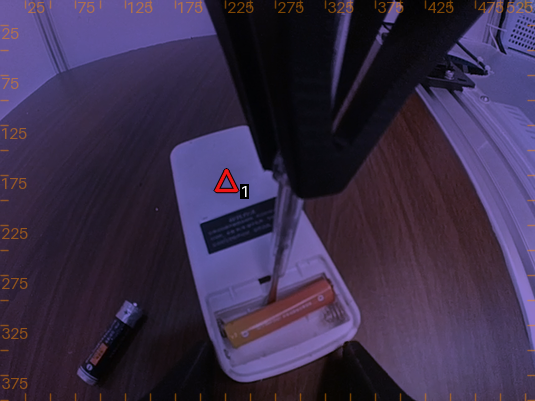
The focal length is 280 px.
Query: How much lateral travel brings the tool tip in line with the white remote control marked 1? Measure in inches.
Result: left 1.0
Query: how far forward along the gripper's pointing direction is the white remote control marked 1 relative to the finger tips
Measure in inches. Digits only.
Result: 2.7
